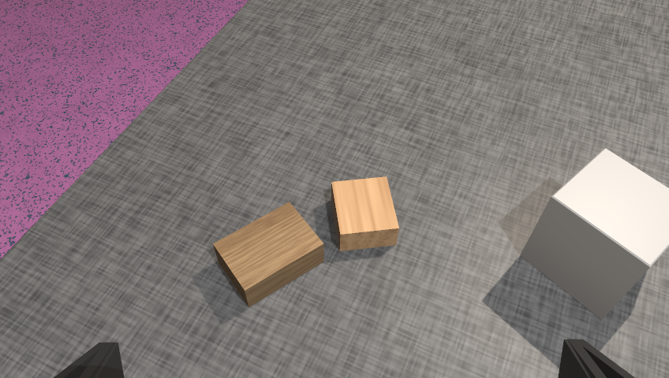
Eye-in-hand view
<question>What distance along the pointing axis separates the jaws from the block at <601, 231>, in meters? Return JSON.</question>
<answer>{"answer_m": 0.163}</answer>
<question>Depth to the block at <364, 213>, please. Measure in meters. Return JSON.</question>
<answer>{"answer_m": 0.347}</answer>
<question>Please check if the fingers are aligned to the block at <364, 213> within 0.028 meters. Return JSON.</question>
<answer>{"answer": false}</answer>
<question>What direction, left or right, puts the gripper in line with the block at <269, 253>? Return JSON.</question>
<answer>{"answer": "left"}</answer>
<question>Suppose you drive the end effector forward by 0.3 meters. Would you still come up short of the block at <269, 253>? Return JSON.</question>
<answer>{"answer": false}</answer>
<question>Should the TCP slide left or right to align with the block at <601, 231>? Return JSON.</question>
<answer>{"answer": "right"}</answer>
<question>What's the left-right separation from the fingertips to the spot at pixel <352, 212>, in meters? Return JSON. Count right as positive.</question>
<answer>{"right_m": 0.009}</answer>
